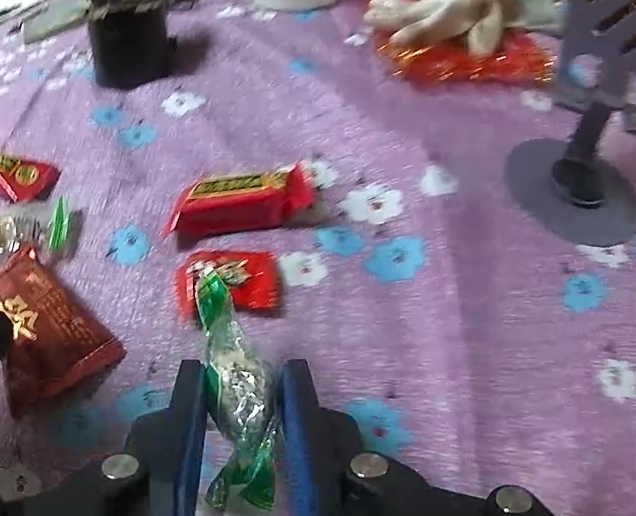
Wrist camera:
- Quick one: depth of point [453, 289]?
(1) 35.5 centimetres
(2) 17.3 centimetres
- 2
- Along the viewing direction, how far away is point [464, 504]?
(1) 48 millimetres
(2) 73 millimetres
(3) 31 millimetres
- 2
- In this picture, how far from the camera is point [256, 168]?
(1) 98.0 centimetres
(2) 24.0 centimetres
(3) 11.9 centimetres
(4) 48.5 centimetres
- 2
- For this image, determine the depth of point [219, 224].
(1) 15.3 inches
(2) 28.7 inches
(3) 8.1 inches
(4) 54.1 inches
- 3
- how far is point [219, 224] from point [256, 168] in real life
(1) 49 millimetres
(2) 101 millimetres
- 1
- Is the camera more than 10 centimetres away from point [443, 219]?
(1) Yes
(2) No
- 1
